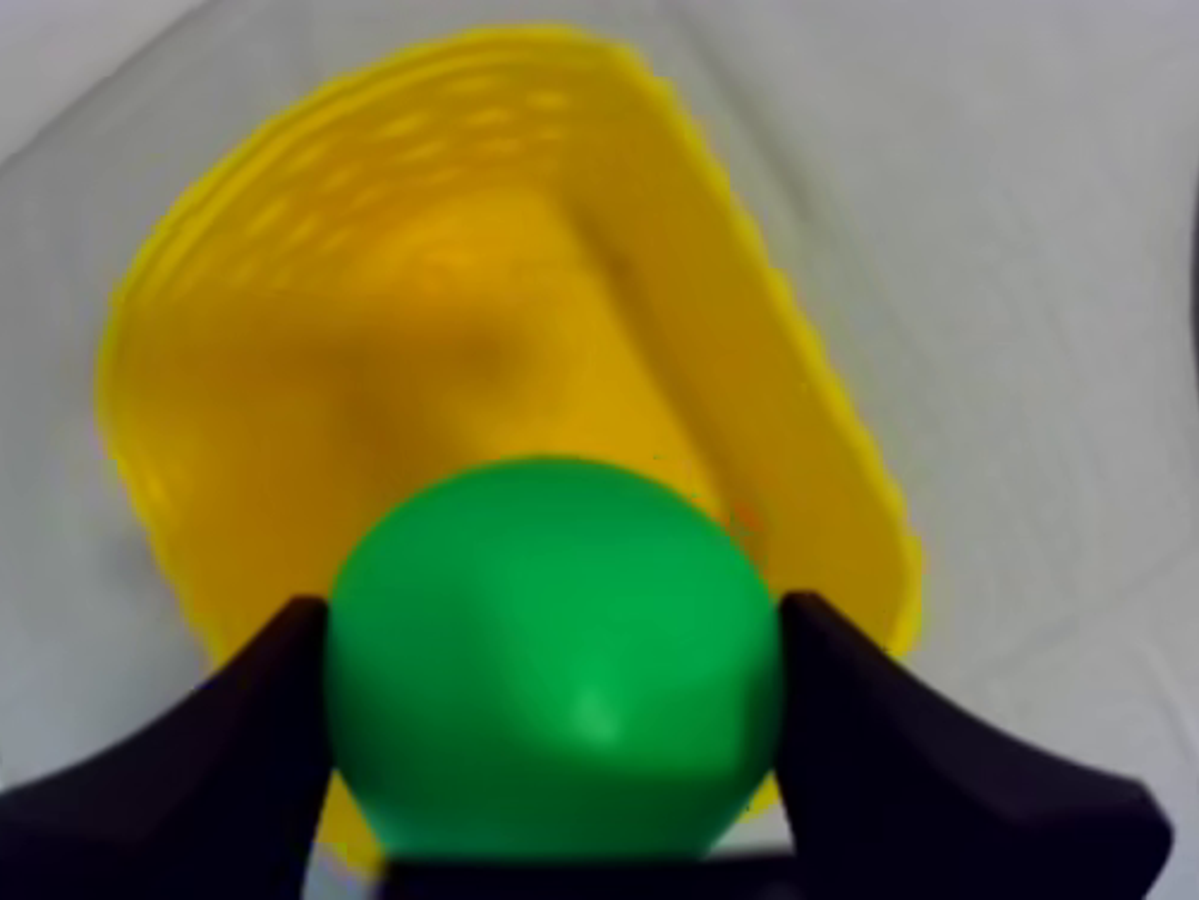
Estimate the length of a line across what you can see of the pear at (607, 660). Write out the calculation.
Actual size ≈ 6.1 cm
Endpoints: (326, 660), (781, 660)
Size in the image = 781 − 326 = 455 px
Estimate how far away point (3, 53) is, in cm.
31.9
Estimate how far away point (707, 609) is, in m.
0.12
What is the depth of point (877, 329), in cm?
31.9
